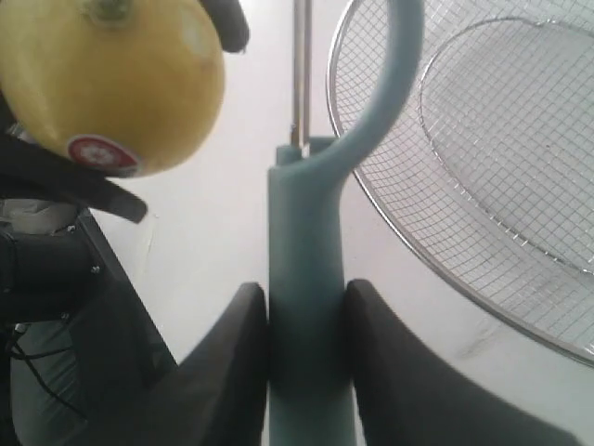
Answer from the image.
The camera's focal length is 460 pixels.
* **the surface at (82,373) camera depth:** 0.51m.
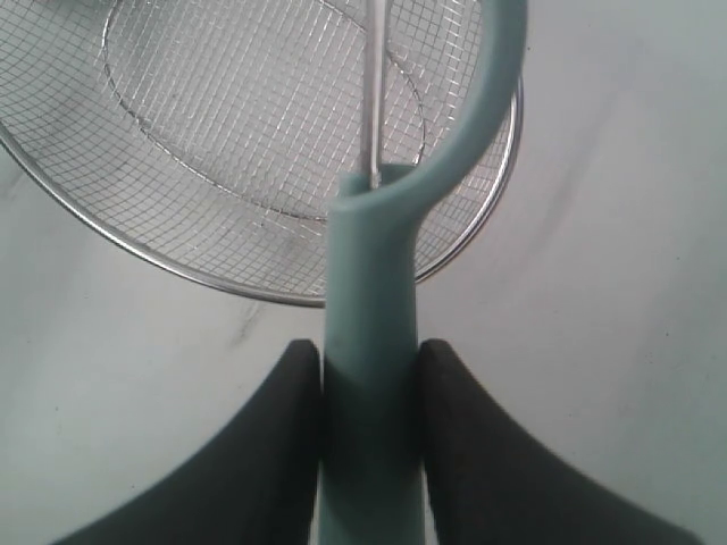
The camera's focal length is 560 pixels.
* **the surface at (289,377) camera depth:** 0.10m.
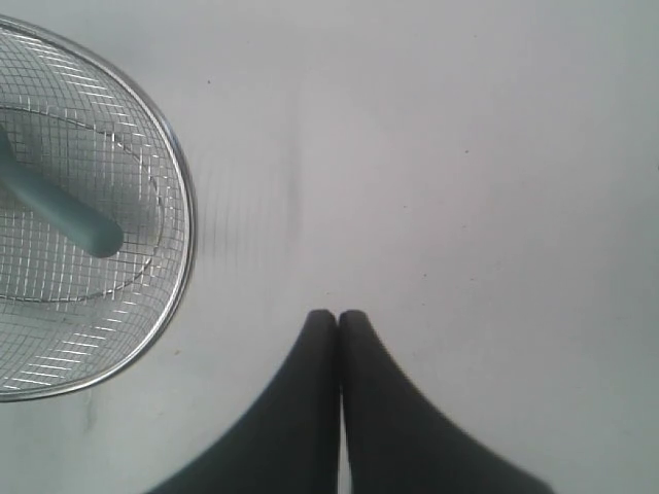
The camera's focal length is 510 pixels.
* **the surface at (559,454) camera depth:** 0.30m.
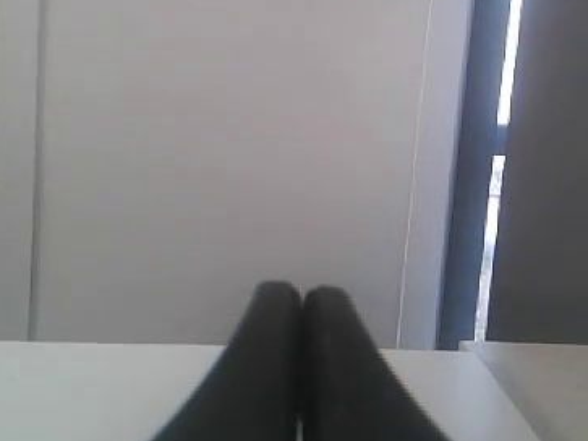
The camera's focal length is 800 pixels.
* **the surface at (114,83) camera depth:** 0.99m.
